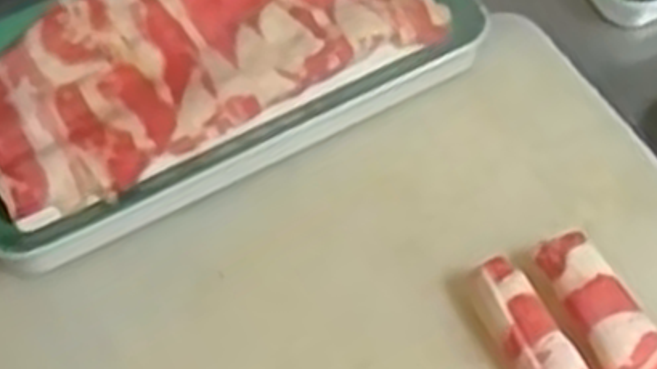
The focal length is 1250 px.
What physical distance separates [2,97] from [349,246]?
6.65 inches

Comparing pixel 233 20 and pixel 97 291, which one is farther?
pixel 233 20

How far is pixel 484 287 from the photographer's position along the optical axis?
0.505m

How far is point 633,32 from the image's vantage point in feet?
2.071

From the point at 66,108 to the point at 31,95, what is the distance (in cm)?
1.7

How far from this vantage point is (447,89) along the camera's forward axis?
22.74 inches

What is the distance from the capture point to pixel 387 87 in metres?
0.567

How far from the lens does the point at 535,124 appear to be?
0.570 metres

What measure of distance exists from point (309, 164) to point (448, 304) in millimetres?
90

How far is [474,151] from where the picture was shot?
0.563 meters

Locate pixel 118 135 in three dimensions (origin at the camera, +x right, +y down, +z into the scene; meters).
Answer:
(-0.090, -0.021, 0.535)

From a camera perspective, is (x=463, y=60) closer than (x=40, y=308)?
No

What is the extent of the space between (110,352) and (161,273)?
0.039m

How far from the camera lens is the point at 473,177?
556 mm

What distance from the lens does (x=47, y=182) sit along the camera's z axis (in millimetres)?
527

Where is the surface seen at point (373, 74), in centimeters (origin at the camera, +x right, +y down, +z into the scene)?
(2.1, -5.0, 56.6)

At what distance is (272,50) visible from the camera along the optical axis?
559 millimetres

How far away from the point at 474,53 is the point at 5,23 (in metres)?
0.221

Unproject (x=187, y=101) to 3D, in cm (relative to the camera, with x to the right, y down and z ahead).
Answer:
(-6.2, -3.6, 54.8)
